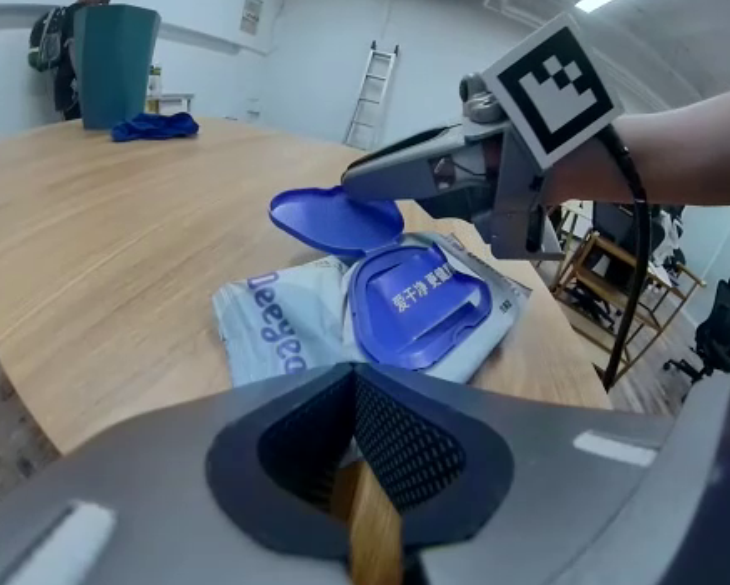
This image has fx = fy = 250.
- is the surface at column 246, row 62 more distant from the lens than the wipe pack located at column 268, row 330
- Yep
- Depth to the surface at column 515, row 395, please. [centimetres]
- 14.4 cm
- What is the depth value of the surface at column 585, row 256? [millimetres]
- 1728 mm
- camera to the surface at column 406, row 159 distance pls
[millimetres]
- 147 mm
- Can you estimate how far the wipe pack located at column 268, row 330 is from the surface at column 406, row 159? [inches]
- 5.2 in
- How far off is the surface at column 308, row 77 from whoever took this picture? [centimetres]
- 293.1 cm
